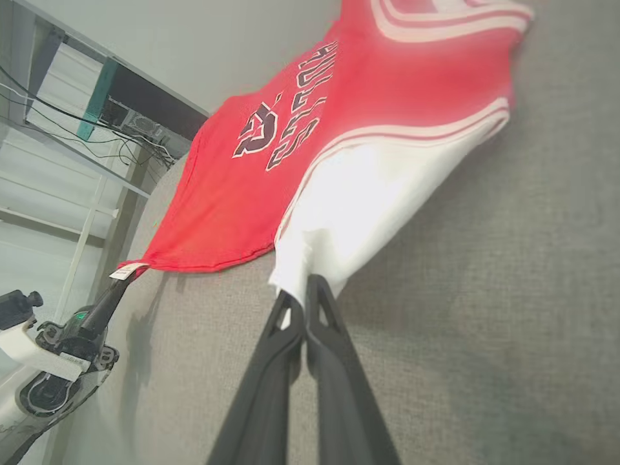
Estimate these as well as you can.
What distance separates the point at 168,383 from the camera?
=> Around 30 centimetres
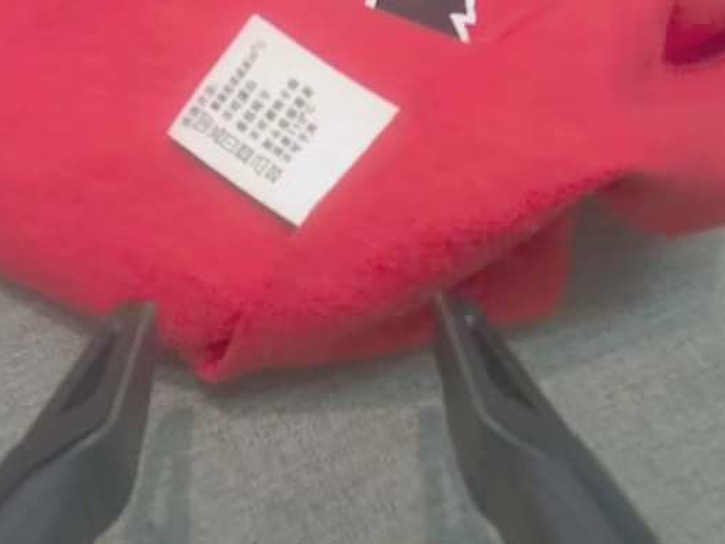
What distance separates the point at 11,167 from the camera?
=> Around 13 centimetres
